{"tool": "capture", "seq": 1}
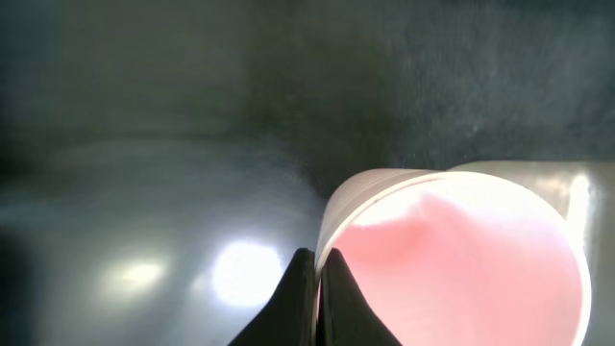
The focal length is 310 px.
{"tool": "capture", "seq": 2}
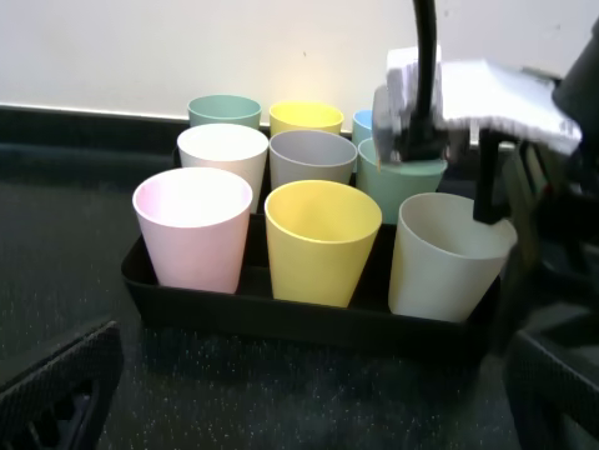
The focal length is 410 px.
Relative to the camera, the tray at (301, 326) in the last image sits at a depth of 26.3 cm.
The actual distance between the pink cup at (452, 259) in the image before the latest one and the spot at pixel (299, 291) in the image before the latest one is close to 10.1 cm.
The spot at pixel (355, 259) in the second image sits 24.9 cm from the camera.
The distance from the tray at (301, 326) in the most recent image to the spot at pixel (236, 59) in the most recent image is 31.4 cm.
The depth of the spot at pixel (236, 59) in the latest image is 44.2 cm.
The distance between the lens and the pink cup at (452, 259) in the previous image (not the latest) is 14.4 cm.
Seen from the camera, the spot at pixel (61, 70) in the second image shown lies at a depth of 45.1 cm.
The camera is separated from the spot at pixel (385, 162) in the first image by 22.8 cm.
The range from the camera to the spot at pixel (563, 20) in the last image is 41.6 cm.
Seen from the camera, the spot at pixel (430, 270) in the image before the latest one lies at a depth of 14.9 cm.
